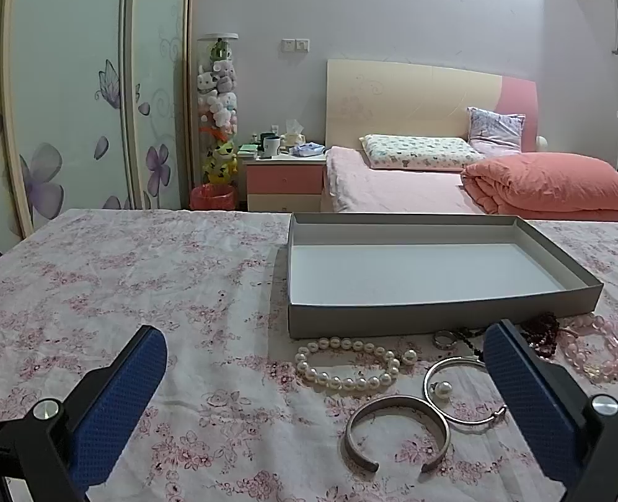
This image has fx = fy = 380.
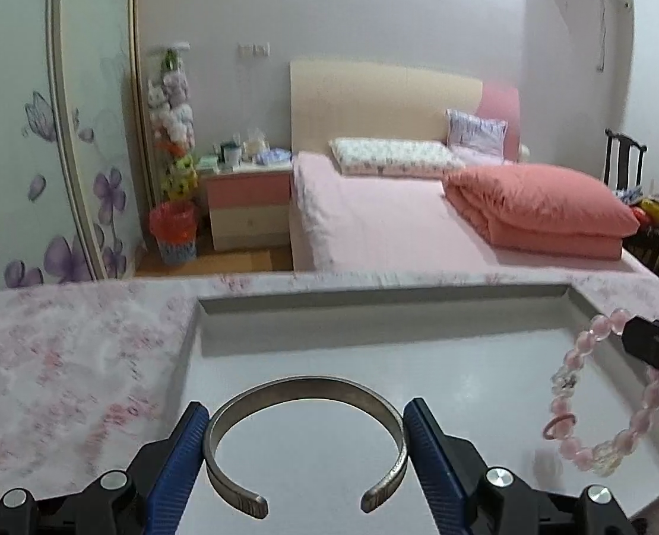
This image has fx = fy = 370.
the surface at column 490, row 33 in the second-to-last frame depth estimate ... 81.6 in
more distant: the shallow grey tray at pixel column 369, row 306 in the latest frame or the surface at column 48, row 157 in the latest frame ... the surface at column 48, row 157 in the latest frame
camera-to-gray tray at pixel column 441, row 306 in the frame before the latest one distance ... 12.1 in
